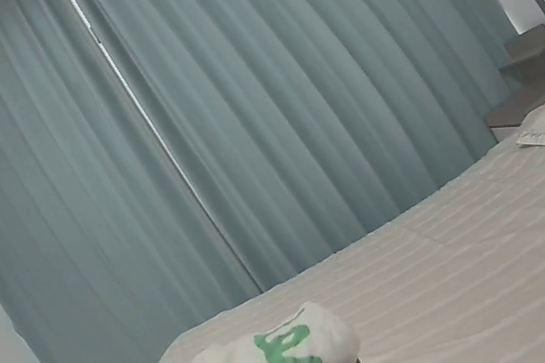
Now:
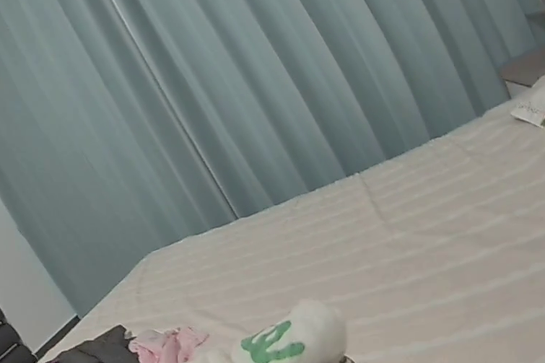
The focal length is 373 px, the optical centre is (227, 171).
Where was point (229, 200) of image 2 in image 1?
[253, 275]
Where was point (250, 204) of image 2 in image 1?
[274, 276]
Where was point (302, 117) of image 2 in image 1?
[319, 185]
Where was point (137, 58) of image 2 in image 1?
[152, 142]
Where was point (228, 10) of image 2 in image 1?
[242, 92]
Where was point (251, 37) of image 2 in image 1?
[265, 115]
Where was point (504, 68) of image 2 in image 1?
[489, 118]
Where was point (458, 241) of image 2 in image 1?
[523, 233]
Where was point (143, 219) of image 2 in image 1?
[160, 306]
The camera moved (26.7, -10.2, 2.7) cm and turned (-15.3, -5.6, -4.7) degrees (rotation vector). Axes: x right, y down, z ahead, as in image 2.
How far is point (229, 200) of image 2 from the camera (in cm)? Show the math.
Match in image 1: (253, 275)
Lens distortion: small
Without the rotation = (253, 275) rotated by (15.3, 5.6, 4.7) degrees = (284, 177)
Shift in x = 284 - 229 = 55 px
Pixels from centre = 284 - 227 = 57 px
Depth = (focal length × move right - pixels from centre × move ahead) / shift = (373 × 26.7 - 57 × 2.7) / 55 = (9959.1 - 153.9) / 55 = 9805.2 / 55 = 178.3 cm
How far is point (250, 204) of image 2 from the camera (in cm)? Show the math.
Match in image 1: (274, 276)
Lens distortion: small
Without the rotation = (274, 276) rotated by (15.3, 5.6, 4.7) degrees = (305, 179)
Shift in x = 305 - 250 = 55 px
Pixels from centre = 305 - 227 = 78 px
Depth = (focal length × move right - pixels from centre × move ahead) / shift = (373 × 26.7 - 78 × 2.7) / 55 = (9959.1 - 210.6) / 55 = 9748.5 / 55 = 177.2 cm
